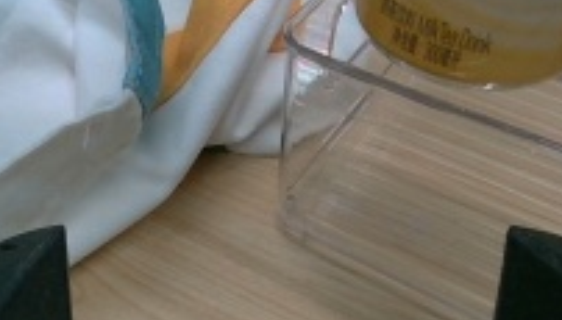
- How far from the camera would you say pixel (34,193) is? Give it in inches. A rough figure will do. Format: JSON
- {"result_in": 7}
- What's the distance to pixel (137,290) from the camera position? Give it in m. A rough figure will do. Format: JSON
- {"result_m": 0.20}
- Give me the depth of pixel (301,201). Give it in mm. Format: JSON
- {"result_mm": 222}
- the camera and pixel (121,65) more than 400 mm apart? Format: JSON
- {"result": false}
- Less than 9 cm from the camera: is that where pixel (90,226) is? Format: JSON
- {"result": false}
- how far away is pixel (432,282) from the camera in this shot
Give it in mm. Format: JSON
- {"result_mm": 204}
